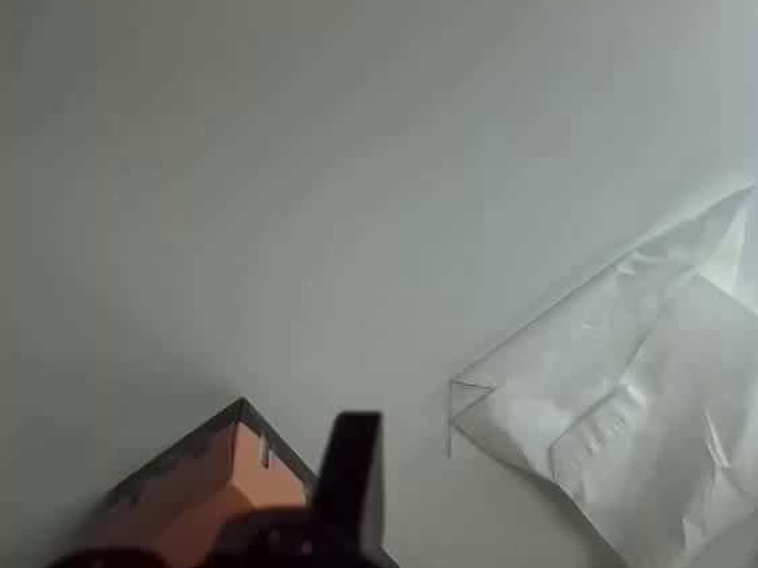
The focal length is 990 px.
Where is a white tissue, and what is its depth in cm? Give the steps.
Pixel: (633, 399)
Endpoints: (585, 284), (750, 511)
Size in the image = sqrt((750 - 585)^2 + (511 - 284)^2) = 281 px
Actual size: about 21.7 cm
Depth = focal length * actual size / size in the image = 990 * 21.7 / 281 = 76.5 cm
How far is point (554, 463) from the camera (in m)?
0.73
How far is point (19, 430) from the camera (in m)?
0.68
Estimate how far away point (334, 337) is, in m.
0.69
